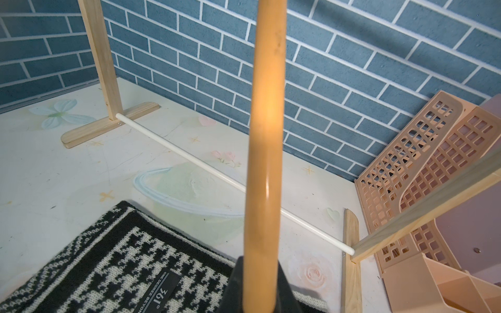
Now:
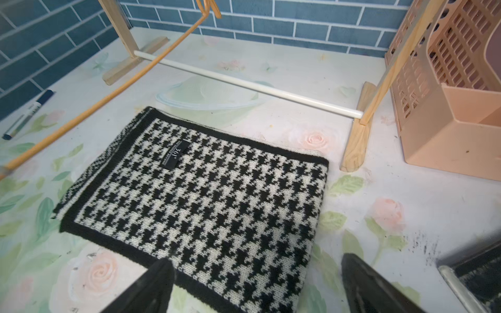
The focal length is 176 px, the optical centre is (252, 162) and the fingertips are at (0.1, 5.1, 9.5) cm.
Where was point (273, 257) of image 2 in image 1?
out of view
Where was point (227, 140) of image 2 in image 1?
[227, 275]
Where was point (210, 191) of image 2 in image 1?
out of view
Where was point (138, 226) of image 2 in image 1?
out of view
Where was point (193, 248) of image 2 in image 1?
out of view
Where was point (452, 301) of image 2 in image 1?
out of view
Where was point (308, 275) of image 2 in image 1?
out of view
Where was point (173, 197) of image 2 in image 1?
out of view
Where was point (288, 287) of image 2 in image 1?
out of view
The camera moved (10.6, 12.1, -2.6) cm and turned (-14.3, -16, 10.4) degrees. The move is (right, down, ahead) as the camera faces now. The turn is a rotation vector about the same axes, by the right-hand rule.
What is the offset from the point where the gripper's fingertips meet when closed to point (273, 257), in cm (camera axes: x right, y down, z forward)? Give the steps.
Same point in image 1: out of view, so can't triangulate
Depth: about 21.3 cm
Right of the camera: about 2.5 cm
Down from the camera: about 10.7 cm
Offset = (right, down, depth) - fingertips = (2.5, 10.7, 21.3) - (0.1, 5.1, 9.5) = (2.4, 5.6, 11.8) cm
Would the fingertips close on that exact spot? no
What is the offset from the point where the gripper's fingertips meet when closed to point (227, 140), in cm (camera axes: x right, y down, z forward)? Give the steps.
Same point in image 1: (227, 275)
Lens distortion: small, but non-square pixels can throw off triangulation
Depth: about 31.1 cm
Right of the camera: about -4.5 cm
Down from the camera: about -3.7 cm
Offset = (right, down, depth) - fingertips = (-4.5, -3.7, 31.1) - (0.1, 5.1, 9.5) = (-4.6, -8.8, 21.6) cm
Would the fingertips close on that exact spot? no
